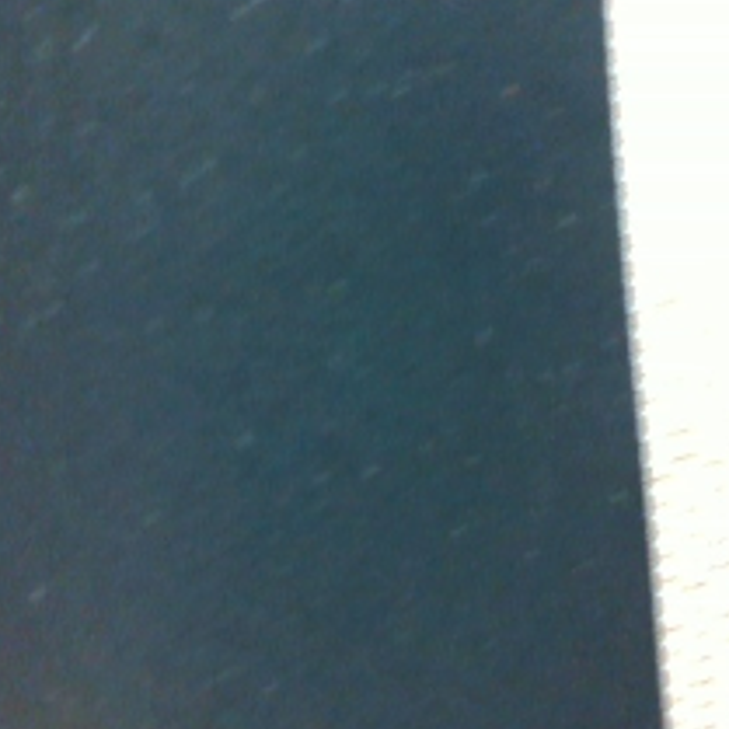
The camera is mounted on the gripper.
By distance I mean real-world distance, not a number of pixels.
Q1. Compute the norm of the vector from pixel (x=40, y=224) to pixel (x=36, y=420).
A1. 2.0 centimeters

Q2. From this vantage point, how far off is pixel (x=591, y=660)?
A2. 13.1 centimeters

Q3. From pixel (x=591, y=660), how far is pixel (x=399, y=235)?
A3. 5.2 centimeters

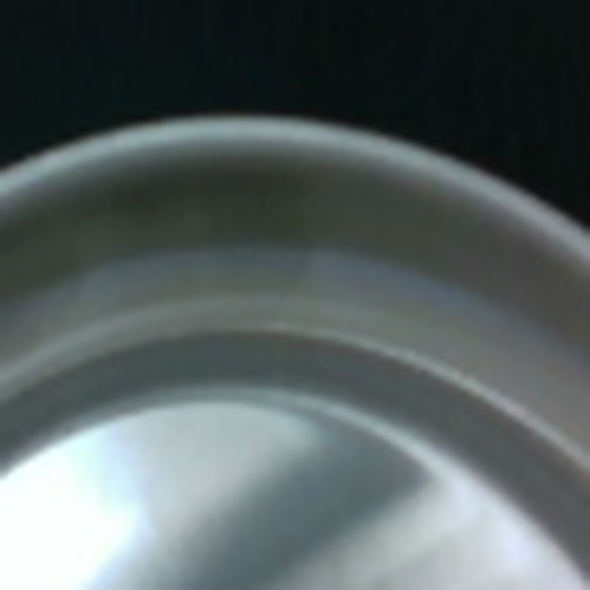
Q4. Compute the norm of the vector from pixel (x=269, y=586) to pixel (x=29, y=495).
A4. 2.8 centimeters

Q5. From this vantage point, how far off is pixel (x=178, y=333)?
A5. 17.8 centimeters

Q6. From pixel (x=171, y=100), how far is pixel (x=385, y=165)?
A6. 2.8 centimeters

